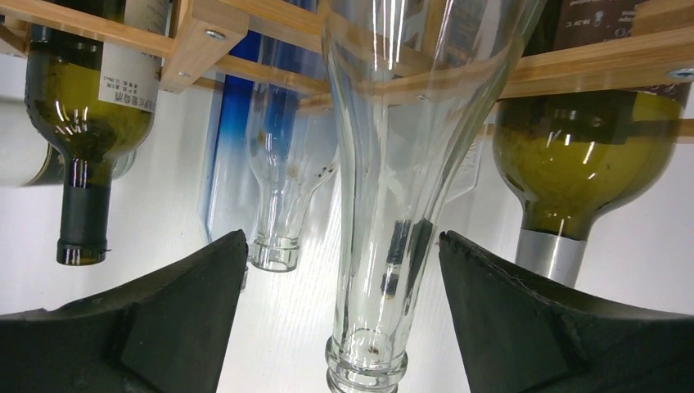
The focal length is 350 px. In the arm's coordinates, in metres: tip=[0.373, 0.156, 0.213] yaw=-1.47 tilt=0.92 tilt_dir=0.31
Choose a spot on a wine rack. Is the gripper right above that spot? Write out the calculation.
Wine rack: pixel (646, 59)
Spot straight below the gripper: (397, 216)
Gap right in the picture: about 0.096 m
Gap up in the picture: about 0.055 m
Picture right, in the arm's axes = (cos(yaw), sin(yaw)) = (cos(-1.47), sin(-1.47)) = (0.101, -0.995)
Picture up, in the arm's axes = (-sin(yaw), cos(yaw)) = (0.995, 0.101)
Move = gap right * picture right + gap up * picture up = 0.096 * (0.101, -0.995) + 0.055 * (0.995, 0.101) = (0.064, -0.090) m
Goal = tip + move = (0.373, 0.156) + (0.064, -0.090) = (0.437, 0.066) m
Length of the move = sqrt(0.064^2 + (-0.090)^2) = 0.110 m
Lined up (within 0.02 m)? 0.110 >= 0.02, so no
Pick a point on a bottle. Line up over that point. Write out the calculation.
Bottle: pixel (92, 78)
Spot straight below the gripper: (397, 216)
Gap right in the picture: about -0.169 m
Gap up in the picture: about 0.091 m
Picture right, in the arm's axes = (cos(yaw), sin(yaw)) = (cos(-1.47), sin(-1.47)) = (0.101, -0.995)
Picture up, in the arm's axes = (-sin(yaw), cos(yaw)) = (0.995, 0.101)
Move = gap right * picture right + gap up * picture up = -0.169 * (0.101, -0.995) + 0.091 * (0.995, 0.101) = (0.073, 0.177) m
Goal = tip + move = (0.373, 0.156) + (0.073, 0.177) = (0.446, 0.333) m
Length of the move = sqrt(0.073^2 + 0.177^2) = 0.191 m
Lined up before the move (within 0.02 m)? 0.191 >= 0.02, so no
